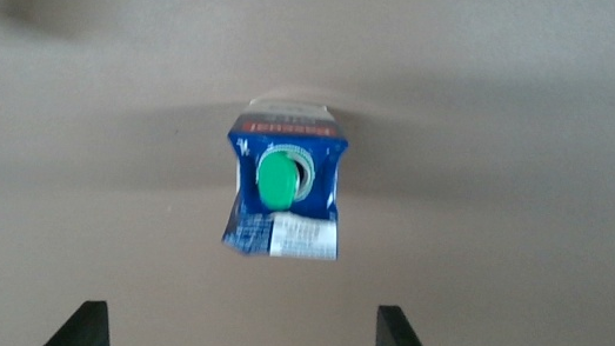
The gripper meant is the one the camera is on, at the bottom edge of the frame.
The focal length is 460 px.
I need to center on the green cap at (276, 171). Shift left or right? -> right
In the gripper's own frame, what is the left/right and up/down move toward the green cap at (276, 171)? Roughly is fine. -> right 1 in and up 2 in
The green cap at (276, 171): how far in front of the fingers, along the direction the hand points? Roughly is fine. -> 4 in
